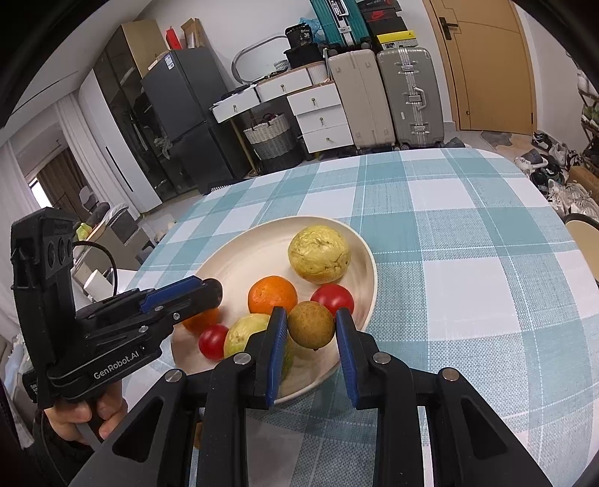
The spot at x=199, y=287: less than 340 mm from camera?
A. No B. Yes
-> B
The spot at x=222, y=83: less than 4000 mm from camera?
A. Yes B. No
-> A
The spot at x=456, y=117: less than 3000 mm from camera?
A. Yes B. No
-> A
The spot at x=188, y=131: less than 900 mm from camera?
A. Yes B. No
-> B
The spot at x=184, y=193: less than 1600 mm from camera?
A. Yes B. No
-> B
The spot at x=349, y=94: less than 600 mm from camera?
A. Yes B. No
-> B
